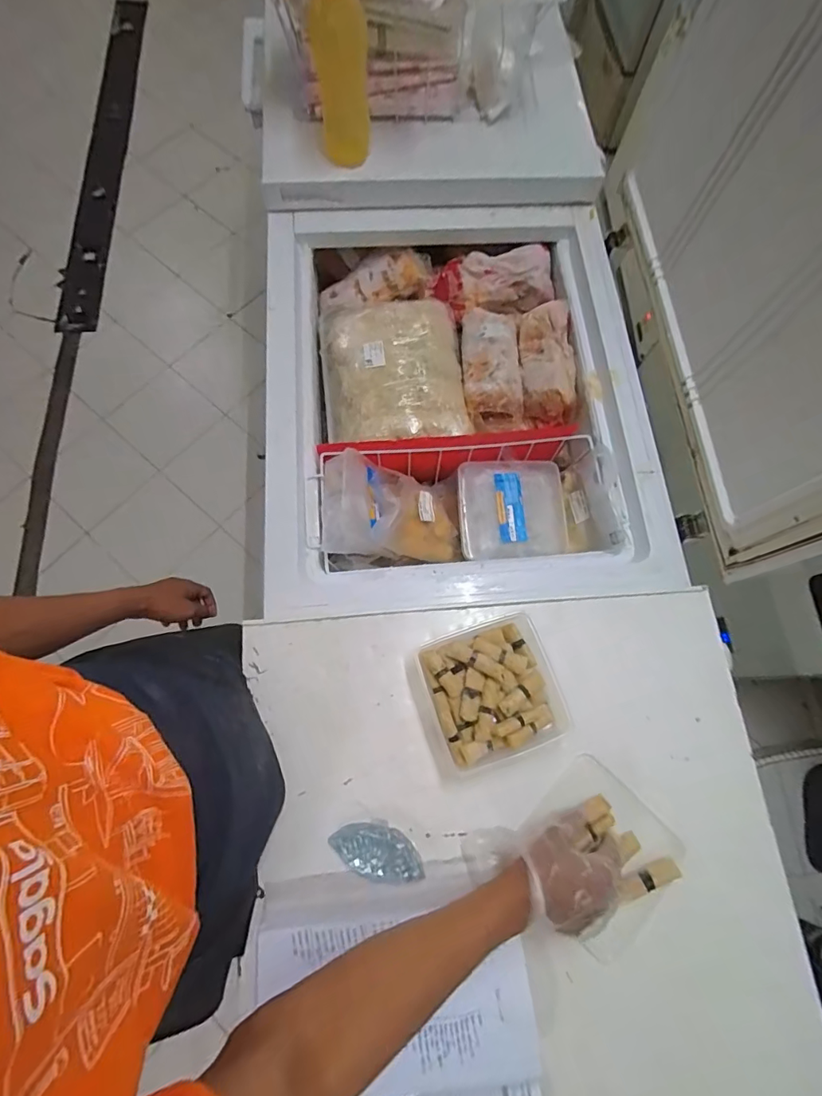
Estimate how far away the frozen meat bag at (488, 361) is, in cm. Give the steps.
Edges: (484, 309), (495, 431)
Physical span: about 24.7 cm
Span in pixels = sqrt((495 - 484)^2 + (431 - 309)^2) = 122 px
Focal length: about 470 px
Distance = focal length * physical span / span in pixels = 470 * 24.7 / 122 = 95.2 cm
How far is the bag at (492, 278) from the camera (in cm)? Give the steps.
Edges: (431, 291), (551, 275)
Physical span: about 26.2 cm
Span in pixels = sqrt((551 - 431)^2 + (291 - 275)^2) = 121 px
Distance = focal length * physical span / span in pixels = 470 * 26.2 / 121 = 101.8 cm
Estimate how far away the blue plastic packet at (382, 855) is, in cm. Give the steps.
Edges: (333, 851), (418, 851)
Physical span: about 10.2 cm
Span in pixels = 418 - 333 = 85 px
Distance = focal length * physical span / span in pixels = 470 * 10.2 / 85 = 56.4 cm
